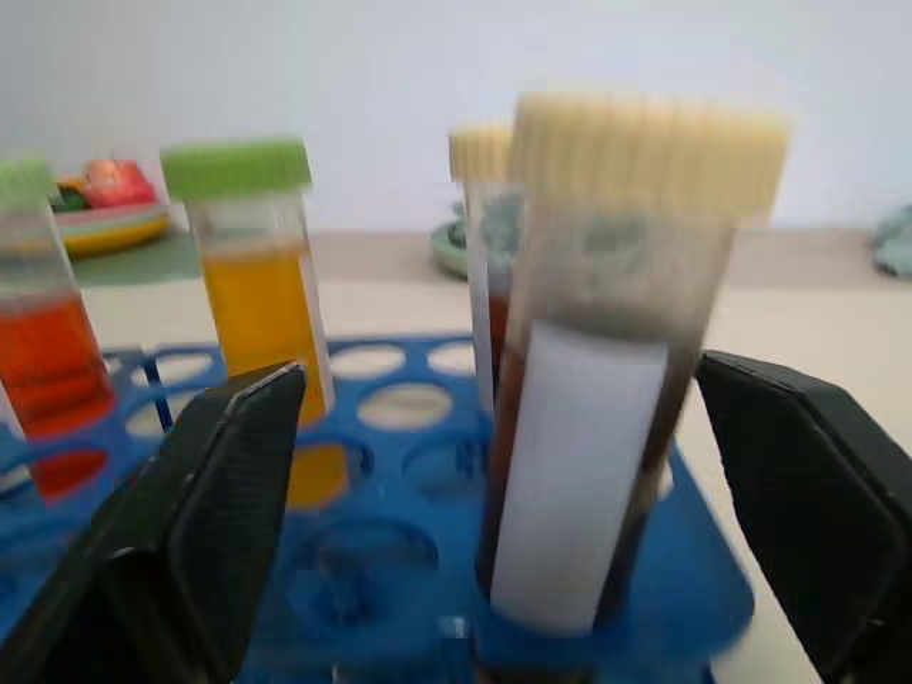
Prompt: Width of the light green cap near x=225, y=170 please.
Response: 13 millimetres

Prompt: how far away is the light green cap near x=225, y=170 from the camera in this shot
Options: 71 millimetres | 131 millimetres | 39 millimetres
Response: 131 millimetres

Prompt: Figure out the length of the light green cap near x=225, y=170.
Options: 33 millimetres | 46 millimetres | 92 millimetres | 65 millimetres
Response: 33 millimetres

